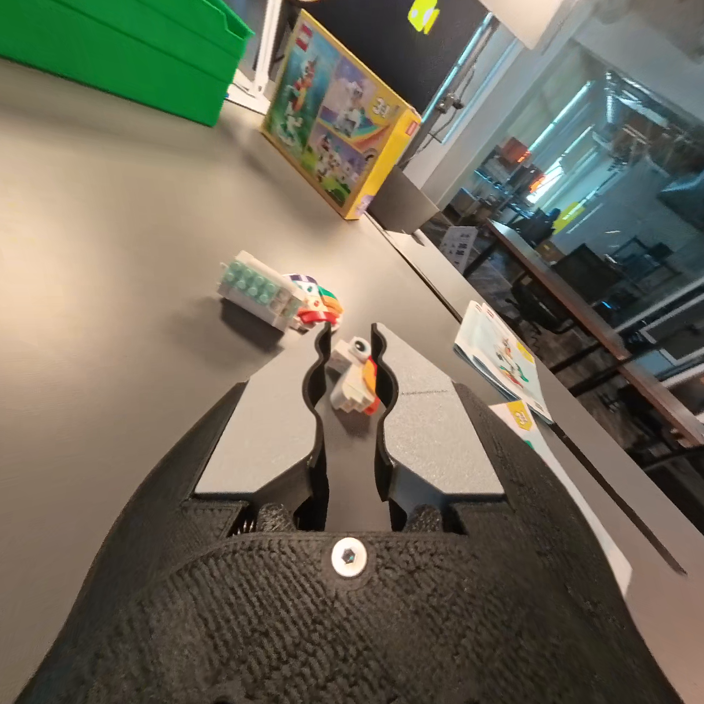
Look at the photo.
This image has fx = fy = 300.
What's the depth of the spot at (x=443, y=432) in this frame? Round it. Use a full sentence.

The camera sees the spot at (x=443, y=432) at a depth of 8 cm.

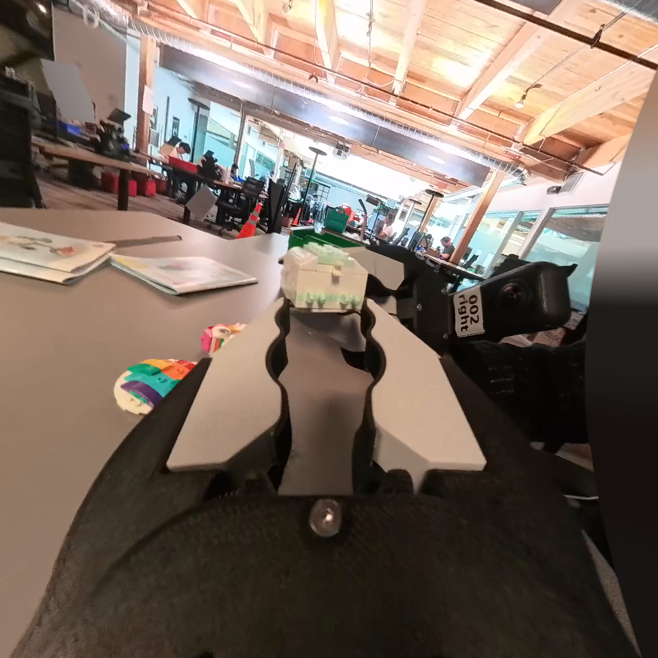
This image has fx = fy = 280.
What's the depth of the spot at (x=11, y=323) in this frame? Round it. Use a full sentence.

The camera sees the spot at (x=11, y=323) at a depth of 21 cm.

